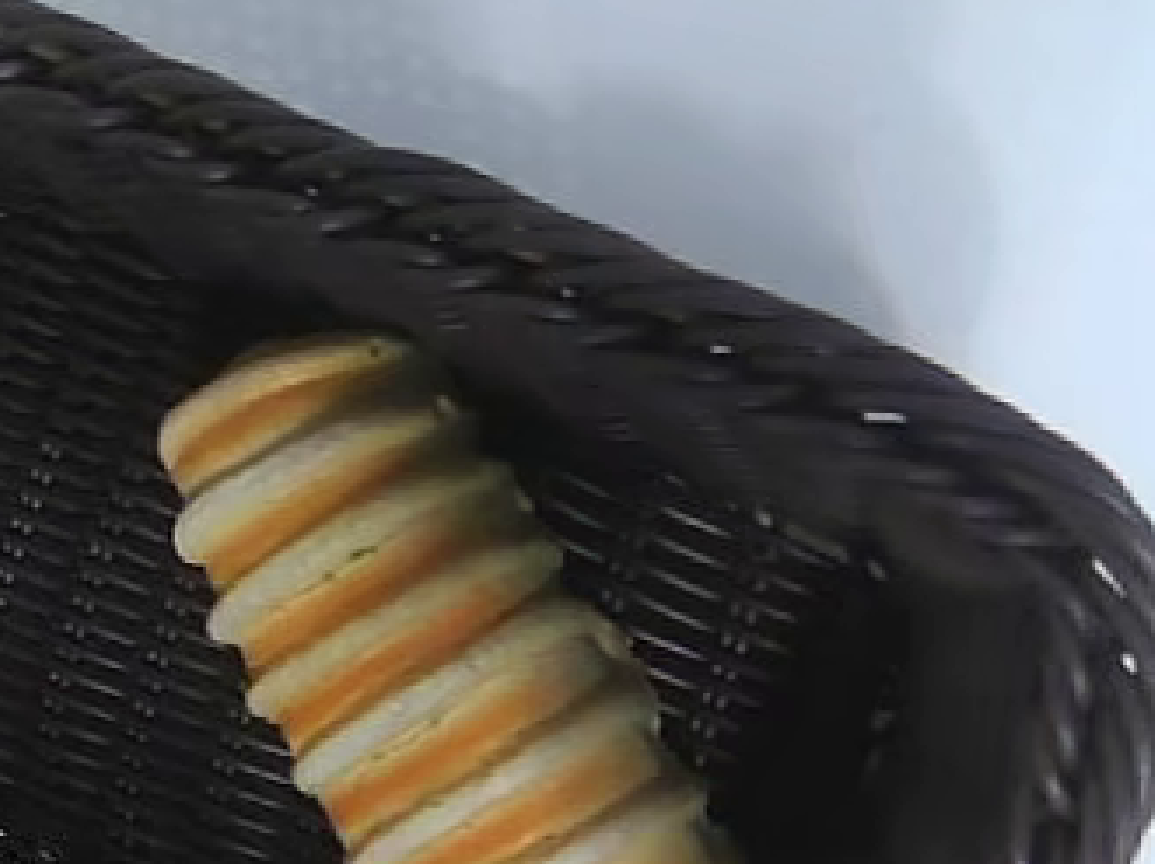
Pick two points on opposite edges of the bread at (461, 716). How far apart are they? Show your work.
Real size ≈ 6.0 cm
Endpoints: (313, 798), (617, 631)
Size in the image = √((617 - 313)² + (798 - 631)²) = 347 px
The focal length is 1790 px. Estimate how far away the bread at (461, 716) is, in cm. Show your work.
Distance from the camera = focal length × real size / size in the image = 1790 × 6.0 / 347 = 31.0 cm
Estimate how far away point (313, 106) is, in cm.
36.7
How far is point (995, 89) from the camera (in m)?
0.330
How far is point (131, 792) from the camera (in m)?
0.377
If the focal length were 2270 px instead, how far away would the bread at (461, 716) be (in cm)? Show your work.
Distance from the camera = focal length × real size / size in the image = 2270 × 6.0 / 347 = 39.3 cm
